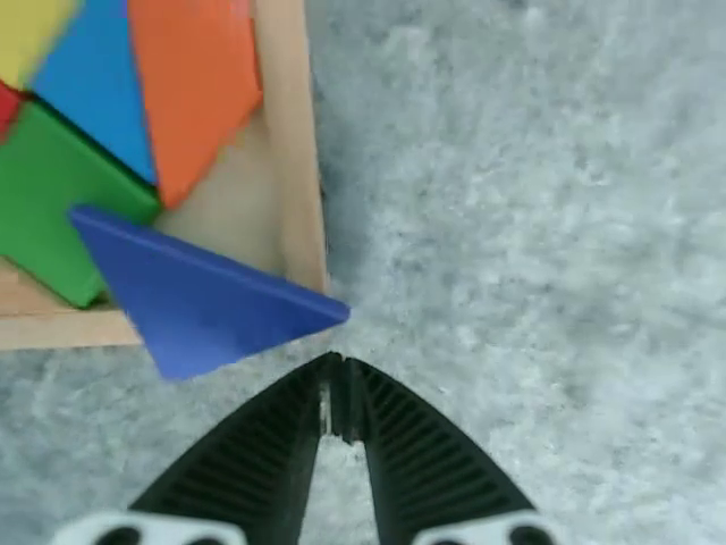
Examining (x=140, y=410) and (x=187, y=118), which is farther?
(x=140, y=410)

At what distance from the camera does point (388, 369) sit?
0.14 m

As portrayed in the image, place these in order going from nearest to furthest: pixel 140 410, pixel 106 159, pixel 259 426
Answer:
pixel 259 426 → pixel 106 159 → pixel 140 410

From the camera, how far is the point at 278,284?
4.78 inches

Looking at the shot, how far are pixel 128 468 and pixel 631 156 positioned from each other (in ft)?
0.54

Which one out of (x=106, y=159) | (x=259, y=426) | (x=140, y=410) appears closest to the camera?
(x=259, y=426)

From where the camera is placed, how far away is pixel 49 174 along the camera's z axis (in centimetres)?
11.8

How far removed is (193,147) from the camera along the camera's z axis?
116 mm

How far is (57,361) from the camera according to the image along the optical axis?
0.14m

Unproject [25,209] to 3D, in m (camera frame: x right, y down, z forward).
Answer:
(-0.082, -0.015, 0.120)

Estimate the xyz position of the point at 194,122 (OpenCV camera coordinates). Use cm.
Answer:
(-4.0, -3.4, 11.5)

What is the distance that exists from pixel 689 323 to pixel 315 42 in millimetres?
120

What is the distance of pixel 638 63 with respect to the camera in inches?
4.66

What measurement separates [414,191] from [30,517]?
0.516ft

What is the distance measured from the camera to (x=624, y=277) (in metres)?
0.13

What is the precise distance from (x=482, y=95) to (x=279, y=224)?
58 millimetres

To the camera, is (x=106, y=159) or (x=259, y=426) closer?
(x=259, y=426)

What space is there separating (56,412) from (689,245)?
0.18m

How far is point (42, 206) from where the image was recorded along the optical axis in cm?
12.0

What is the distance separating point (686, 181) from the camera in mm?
126

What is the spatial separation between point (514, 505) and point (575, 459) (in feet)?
0.27

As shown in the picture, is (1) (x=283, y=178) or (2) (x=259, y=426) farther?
(1) (x=283, y=178)

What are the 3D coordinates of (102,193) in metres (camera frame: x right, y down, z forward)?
(-0.063, -0.018, 0.119)
